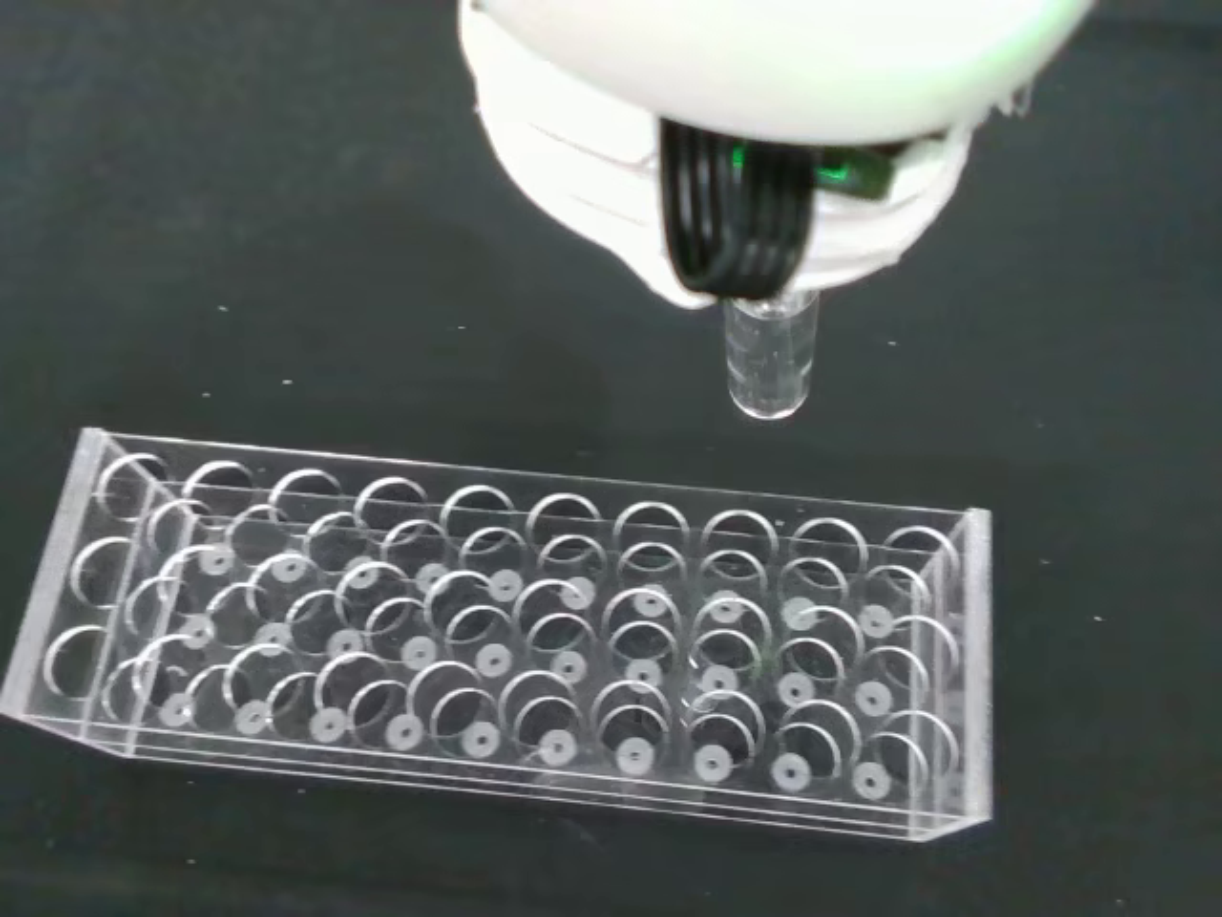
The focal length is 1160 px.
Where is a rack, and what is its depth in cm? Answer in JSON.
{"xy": [518, 631], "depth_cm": 37.4}
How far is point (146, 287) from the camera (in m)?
0.43
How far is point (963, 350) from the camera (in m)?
0.41
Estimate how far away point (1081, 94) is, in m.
0.45
